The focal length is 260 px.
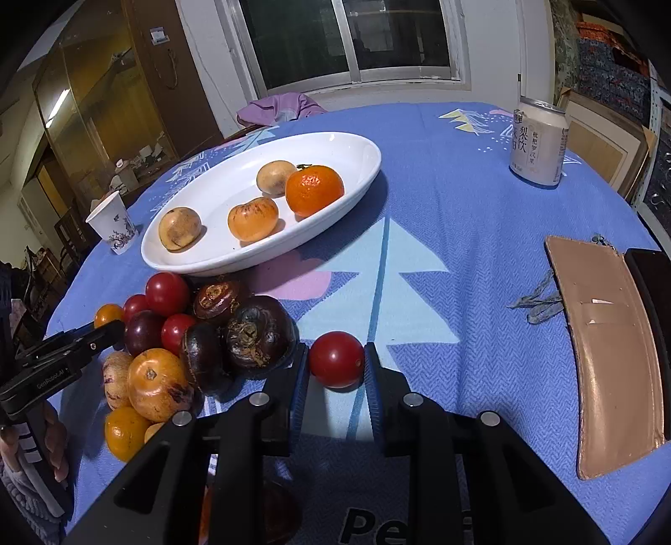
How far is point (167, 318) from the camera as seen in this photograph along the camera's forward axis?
5.64 inches

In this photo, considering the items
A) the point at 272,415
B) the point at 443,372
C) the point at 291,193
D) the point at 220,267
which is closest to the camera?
the point at 272,415

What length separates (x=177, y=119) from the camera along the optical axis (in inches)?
34.34

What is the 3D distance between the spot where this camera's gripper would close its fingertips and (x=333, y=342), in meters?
0.018

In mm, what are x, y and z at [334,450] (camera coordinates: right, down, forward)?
(-1, 75, 101)

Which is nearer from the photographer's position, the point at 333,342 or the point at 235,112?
the point at 333,342

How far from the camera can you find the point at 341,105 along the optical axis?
1.094m

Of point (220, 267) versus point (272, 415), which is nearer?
point (272, 415)

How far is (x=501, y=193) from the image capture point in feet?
0.649

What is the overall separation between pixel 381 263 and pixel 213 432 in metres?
0.140

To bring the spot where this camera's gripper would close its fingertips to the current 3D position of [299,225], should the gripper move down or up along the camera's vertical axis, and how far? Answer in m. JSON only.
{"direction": "up", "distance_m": 0.072}

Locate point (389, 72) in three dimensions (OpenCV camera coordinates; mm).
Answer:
(270, -1104, 975)

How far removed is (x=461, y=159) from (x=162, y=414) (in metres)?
0.354

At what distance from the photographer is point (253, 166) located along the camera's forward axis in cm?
31.0

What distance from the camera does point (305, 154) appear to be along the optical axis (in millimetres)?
295

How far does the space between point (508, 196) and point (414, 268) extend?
0.451 feet

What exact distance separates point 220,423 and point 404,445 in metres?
0.055

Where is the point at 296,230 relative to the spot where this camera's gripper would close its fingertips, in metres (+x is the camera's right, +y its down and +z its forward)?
(-0.025, -0.069, 0.020)

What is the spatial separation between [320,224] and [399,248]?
0.057 metres

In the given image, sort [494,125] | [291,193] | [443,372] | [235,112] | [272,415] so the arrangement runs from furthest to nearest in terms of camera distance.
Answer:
[235,112] → [494,125] → [291,193] → [443,372] → [272,415]

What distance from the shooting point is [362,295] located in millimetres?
156

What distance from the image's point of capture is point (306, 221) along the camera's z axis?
0.150m

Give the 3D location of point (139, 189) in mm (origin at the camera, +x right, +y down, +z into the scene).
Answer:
(-950, -464, 904)

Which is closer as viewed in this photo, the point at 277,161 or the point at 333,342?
the point at 333,342

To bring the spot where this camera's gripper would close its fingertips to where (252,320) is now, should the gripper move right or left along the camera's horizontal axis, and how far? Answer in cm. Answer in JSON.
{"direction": "left", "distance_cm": 4.7}

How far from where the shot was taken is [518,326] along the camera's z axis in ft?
0.381

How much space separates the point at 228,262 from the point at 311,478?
0.127m
